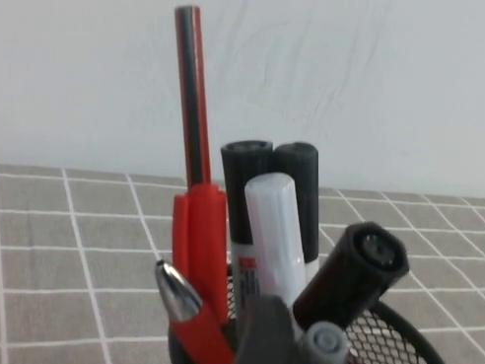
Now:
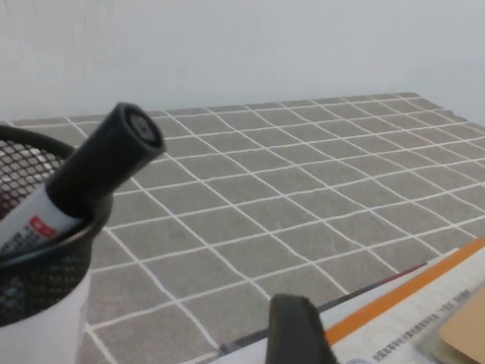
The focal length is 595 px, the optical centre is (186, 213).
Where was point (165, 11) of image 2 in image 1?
[413, 100]
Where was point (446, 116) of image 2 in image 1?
out of view
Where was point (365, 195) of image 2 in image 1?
out of view
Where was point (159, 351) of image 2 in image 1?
out of view
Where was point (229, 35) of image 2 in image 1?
[470, 129]
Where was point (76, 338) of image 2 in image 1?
out of view
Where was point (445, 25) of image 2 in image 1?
out of view
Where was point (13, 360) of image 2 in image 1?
out of view
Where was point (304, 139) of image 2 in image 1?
out of view
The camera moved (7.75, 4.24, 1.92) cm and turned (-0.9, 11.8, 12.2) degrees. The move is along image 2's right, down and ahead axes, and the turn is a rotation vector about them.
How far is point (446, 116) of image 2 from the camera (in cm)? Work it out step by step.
Match in image 1: out of view, so can't triangulate
Estimated depth ≈ 67.2 cm
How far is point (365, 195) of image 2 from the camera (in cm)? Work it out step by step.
Match in image 1: out of view, so can't triangulate
Estimated depth ≈ 45.2 cm
